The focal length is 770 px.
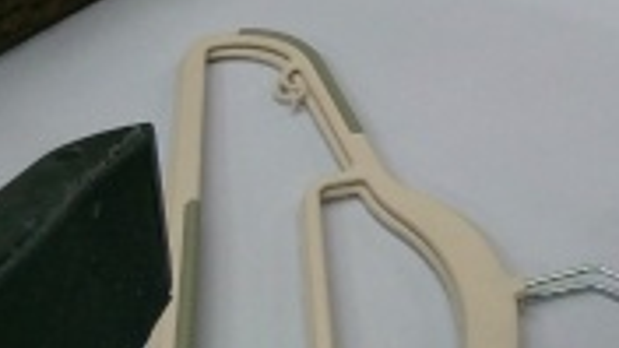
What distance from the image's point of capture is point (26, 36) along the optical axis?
48.3 cm

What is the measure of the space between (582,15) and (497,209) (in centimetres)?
14.7

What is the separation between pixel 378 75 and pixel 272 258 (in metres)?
0.120

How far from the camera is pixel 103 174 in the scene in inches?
3.30

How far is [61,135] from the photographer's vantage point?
0.408m

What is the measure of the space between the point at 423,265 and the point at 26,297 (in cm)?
23.3

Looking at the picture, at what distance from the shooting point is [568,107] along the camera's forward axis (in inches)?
13.34

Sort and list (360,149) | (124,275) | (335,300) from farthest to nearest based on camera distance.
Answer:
1. (360,149)
2. (335,300)
3. (124,275)

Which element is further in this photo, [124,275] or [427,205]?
[427,205]

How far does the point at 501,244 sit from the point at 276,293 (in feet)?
0.288

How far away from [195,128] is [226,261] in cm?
8.3

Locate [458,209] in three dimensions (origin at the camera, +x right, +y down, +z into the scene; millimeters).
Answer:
(62, 14, 309)

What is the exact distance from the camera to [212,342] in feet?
0.957

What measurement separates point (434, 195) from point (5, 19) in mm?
285

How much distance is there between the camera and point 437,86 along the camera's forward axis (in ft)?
1.215

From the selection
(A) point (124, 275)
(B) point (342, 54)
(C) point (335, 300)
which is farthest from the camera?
(B) point (342, 54)

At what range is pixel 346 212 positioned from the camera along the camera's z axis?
1.061 feet

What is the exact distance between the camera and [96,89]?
0.432m

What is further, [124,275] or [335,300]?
[335,300]

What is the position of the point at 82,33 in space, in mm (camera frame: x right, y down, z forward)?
(-133, -85, 480)

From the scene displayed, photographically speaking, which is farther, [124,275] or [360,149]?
[360,149]

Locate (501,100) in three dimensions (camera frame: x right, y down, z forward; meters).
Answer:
(0.091, -0.035, 0.352)

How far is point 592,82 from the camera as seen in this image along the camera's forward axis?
34.7 cm
